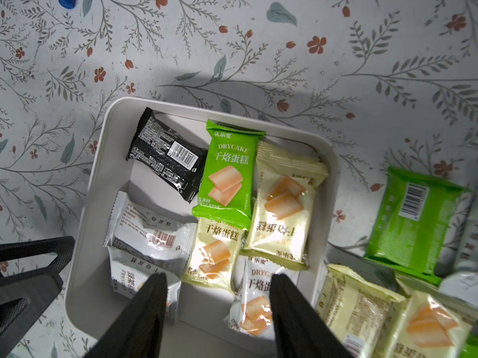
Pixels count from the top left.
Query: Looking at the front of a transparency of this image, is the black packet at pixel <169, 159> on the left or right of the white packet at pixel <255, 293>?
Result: left
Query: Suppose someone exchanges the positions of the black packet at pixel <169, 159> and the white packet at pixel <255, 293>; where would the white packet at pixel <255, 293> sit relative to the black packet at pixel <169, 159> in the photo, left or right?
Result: left
